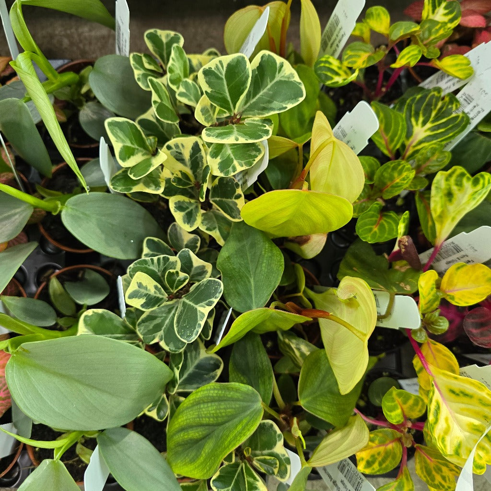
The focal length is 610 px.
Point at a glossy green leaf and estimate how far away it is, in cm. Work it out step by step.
Location: (83, 386)
Opposite edges: (6, 380), (166, 381)
Size in the image = sqrt((166 - 6)^2 + (381 - 380)^2) = 160 px
Actual size: about 11.9 cm
Distance = focal length * actual size / size in the image = 610 * 11.9 / 160 = 45.4 cm
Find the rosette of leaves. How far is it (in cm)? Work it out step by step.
Location: (171, 294)
Opposite edges: (160, 239), (182, 349)
Size in the image = sqrt((182 - 160)^2 + (349 - 239)^2) = 112 px
Actual size: about 9.6 cm
Distance = focal length * actual size / size in the image = 610 * 9.6 / 112 = 52.3 cm
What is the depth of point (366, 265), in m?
0.568
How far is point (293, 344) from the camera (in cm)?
54.6
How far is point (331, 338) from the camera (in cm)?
51.4
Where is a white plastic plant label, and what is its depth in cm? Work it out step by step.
Location: (106, 162)
Opposite edges: (101, 136), (112, 192)
Size in the image = sqrt((112 - 101)^2 + (192 - 136)^2) = 57 px
Actual size: about 4.8 cm
Distance = focal length * actual size / size in the image = 610 * 4.8 / 57 = 51.4 cm
